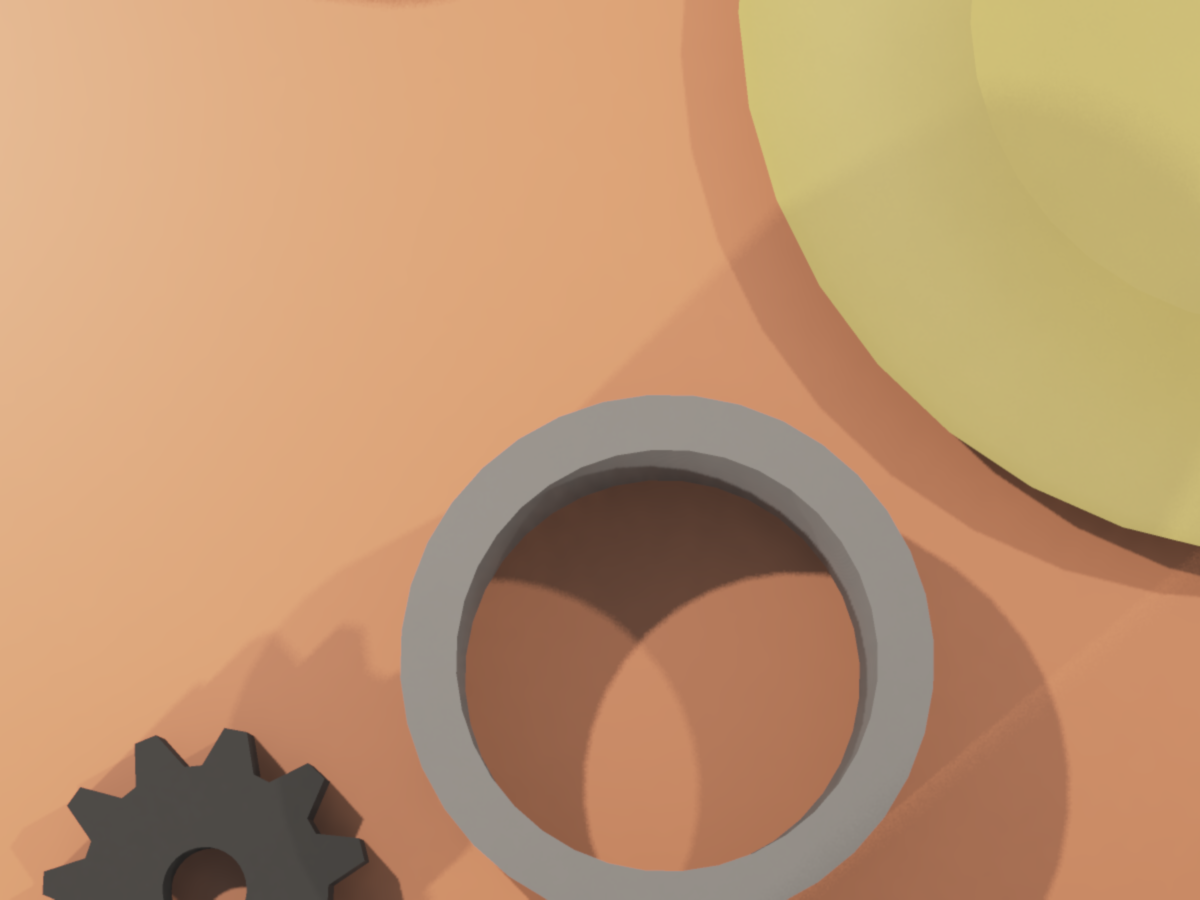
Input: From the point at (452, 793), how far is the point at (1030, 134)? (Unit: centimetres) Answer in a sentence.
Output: They're about 17.6cm apart.
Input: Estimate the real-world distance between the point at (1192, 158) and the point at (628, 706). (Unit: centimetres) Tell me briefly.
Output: roughly 15.3cm
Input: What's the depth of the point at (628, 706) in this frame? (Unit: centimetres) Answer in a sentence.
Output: The depth is 73.1cm.
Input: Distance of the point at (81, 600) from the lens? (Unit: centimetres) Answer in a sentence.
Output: I'd say 73.3cm.
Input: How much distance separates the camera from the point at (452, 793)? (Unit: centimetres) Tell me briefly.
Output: About 68.1cm.
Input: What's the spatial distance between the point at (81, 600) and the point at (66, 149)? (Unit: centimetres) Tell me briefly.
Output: About 8.9cm.
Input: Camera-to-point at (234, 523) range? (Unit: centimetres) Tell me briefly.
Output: Estimated at 73.5cm.
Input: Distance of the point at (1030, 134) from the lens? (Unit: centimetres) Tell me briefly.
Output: About 74.1cm.
